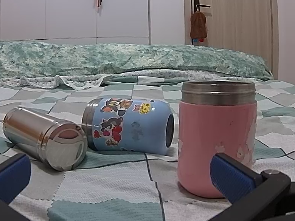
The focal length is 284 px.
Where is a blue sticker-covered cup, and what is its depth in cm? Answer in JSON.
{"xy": [128, 127], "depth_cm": 36.6}
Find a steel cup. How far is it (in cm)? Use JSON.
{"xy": [45, 138], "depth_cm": 32.4}
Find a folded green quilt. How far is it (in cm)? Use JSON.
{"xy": [85, 59], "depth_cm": 121.6}
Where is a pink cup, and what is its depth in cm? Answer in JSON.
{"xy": [215, 140], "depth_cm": 25.2}
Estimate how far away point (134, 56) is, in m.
1.20
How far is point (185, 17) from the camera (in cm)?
232.1
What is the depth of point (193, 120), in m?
0.26
